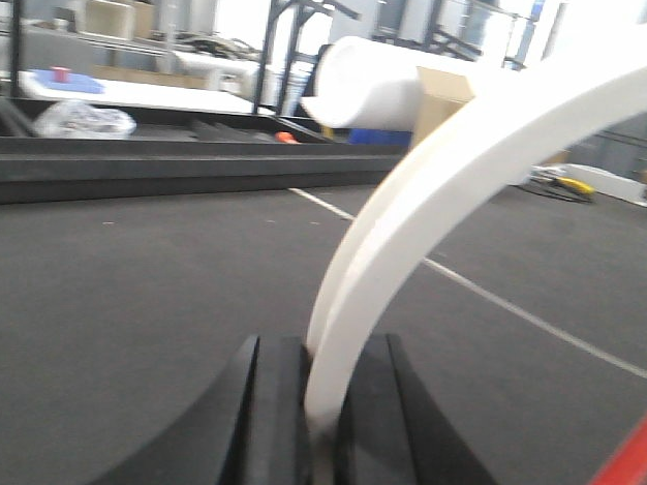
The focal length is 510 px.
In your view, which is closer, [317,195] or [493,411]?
[493,411]

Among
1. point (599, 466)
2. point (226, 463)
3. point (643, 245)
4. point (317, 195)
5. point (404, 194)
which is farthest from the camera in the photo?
point (643, 245)

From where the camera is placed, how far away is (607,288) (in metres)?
1.06

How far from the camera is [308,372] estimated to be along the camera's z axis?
10.1cm

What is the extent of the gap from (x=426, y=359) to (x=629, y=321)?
48.3 centimetres

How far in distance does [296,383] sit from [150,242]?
78.8cm

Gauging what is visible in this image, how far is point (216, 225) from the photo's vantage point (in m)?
0.95

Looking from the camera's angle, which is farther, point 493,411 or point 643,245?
point 643,245

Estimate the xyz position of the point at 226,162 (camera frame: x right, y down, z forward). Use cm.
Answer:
(-20.7, -17.0, 108.0)

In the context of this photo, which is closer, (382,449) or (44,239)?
(382,449)

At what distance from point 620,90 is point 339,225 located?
1.00m

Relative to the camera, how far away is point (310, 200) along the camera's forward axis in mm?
1213

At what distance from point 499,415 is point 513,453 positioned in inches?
2.33

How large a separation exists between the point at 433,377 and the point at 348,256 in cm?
55.3

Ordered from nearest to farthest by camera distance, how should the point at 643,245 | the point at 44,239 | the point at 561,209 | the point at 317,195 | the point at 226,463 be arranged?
the point at 226,463 < the point at 44,239 < the point at 317,195 < the point at 643,245 < the point at 561,209

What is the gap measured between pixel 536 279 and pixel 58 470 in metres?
0.88

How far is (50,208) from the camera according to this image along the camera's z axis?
88.2 centimetres

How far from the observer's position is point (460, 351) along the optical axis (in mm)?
729

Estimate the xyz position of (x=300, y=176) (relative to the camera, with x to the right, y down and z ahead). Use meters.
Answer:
(-0.059, -0.165, 1.268)

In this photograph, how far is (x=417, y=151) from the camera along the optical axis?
120 millimetres

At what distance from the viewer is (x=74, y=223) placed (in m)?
0.84

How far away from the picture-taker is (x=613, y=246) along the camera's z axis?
1324 millimetres

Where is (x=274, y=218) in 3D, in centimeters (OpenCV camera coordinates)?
(-10.2, -4.9, 104.8)
